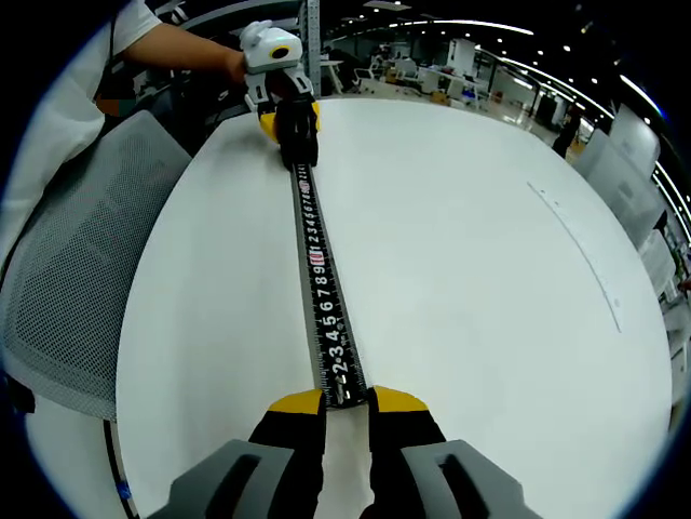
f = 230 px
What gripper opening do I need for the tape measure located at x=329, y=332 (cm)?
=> 2.5
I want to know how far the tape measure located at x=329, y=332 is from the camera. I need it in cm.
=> 13.5
